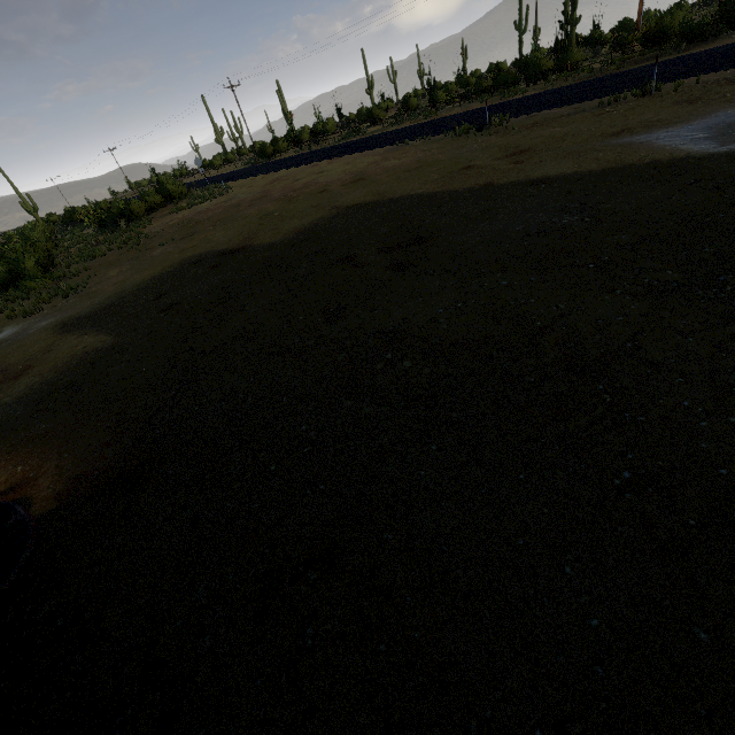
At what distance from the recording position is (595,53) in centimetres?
3097

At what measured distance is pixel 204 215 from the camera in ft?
72.0

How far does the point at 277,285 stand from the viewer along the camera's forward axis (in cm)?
871

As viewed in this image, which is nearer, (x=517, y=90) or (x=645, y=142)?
(x=645, y=142)

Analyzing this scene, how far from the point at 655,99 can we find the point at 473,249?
1182 cm

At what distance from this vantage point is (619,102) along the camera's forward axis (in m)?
13.8

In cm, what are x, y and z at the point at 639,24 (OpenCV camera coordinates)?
(1683, -2124, 2277)

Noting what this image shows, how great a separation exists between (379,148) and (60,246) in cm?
2537

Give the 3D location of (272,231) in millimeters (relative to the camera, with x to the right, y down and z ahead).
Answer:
(-3464, -4976, 13438)

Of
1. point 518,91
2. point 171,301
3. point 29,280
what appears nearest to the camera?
point 171,301

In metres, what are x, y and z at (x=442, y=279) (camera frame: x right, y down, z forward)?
(1.33, -1.56, 6.51)

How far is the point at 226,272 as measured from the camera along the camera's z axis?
1090 centimetres

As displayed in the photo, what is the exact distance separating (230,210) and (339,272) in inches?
617

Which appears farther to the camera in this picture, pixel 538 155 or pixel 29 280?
pixel 29 280

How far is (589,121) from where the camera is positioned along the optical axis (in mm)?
12977

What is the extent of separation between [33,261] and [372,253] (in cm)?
2103

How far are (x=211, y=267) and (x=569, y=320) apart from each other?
1090cm

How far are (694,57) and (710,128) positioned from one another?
44.6ft

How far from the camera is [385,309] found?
6238mm

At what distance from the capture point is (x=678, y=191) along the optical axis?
263 inches

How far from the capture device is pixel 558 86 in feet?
75.9

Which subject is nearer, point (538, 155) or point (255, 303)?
point (255, 303)

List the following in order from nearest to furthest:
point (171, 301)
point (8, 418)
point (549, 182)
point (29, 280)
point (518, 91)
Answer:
point (8, 418)
point (549, 182)
point (171, 301)
point (29, 280)
point (518, 91)
